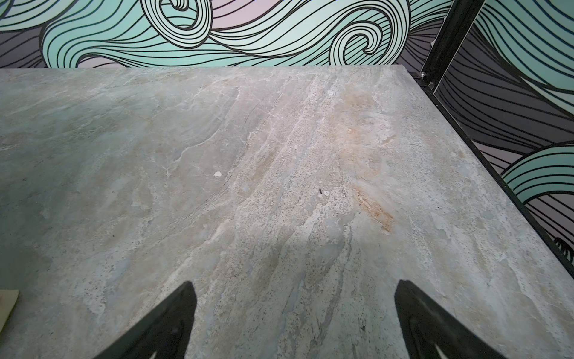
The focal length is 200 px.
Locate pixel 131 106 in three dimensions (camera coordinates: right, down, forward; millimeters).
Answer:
(-246, -99, 303)

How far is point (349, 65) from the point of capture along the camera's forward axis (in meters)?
0.39

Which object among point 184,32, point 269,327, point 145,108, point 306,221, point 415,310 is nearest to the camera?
point 415,310

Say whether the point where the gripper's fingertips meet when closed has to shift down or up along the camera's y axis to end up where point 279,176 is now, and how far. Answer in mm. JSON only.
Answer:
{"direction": "up", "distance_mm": 50}

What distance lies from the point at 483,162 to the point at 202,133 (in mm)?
364

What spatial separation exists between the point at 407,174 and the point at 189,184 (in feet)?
0.80

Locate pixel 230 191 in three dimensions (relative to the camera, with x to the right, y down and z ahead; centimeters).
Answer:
(-6.8, 1.5, 21.4)

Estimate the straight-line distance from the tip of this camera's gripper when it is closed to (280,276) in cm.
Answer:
7.5

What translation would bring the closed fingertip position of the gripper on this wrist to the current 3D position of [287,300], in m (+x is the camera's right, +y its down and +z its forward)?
(-0.005, 0.038, 0.060)

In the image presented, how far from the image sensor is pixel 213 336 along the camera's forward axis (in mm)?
140

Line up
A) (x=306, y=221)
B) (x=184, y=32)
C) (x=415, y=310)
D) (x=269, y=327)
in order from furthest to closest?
1. (x=184, y=32)
2. (x=306, y=221)
3. (x=269, y=327)
4. (x=415, y=310)

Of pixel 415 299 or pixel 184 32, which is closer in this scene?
pixel 415 299

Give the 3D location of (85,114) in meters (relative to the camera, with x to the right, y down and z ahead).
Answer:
(-0.300, -0.084, 0.289)

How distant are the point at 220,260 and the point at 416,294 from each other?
0.477 ft

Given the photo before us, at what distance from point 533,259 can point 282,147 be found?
0.26 meters

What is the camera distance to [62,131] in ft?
0.87

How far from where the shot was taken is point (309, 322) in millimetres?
146

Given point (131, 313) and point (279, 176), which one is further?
point (279, 176)

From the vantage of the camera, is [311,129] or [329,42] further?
[329,42]

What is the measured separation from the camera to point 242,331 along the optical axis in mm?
142

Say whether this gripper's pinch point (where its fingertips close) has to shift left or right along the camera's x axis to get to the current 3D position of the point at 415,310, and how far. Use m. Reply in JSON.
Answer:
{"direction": "right", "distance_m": 0.048}

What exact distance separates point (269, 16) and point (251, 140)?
235mm

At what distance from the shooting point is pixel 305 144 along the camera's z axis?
0.848ft

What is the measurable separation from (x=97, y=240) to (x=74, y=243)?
1.8cm

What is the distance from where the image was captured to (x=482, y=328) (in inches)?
5.72

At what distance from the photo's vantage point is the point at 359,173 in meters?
0.23

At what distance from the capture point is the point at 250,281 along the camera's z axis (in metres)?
0.16
